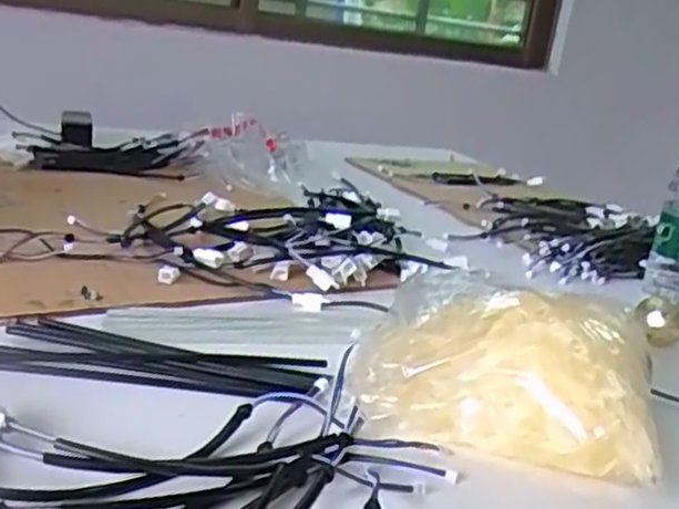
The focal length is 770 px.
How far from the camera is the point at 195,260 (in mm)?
866

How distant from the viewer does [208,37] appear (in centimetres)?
226.4

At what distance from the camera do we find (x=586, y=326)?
0.632 m

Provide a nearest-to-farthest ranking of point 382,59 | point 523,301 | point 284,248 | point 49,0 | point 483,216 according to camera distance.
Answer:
1. point 523,301
2. point 284,248
3. point 483,216
4. point 49,0
5. point 382,59

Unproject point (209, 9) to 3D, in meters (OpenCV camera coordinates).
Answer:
(-0.385, -0.729, 2.302)

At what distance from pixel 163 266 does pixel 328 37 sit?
1943mm

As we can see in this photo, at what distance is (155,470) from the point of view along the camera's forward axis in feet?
1.623

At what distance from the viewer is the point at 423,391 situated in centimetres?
61.1

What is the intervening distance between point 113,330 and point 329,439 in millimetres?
263

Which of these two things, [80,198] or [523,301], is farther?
[80,198]

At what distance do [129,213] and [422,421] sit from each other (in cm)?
62.5

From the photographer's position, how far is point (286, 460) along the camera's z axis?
517mm

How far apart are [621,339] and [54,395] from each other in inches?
17.83

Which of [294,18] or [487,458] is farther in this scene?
[294,18]

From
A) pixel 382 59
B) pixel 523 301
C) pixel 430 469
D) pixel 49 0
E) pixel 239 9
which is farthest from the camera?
pixel 382 59

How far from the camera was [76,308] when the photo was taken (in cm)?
74.4

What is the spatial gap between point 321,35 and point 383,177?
1191mm

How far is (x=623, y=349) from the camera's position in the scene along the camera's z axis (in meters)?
0.623

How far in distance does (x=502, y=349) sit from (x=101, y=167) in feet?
3.005

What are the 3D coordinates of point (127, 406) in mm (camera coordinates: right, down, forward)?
(-166, 120, 609)

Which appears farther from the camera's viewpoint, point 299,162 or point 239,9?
point 239,9

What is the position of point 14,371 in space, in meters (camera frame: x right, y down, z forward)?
(-0.260, 0.093, 0.619)

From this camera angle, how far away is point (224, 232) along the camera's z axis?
970 mm
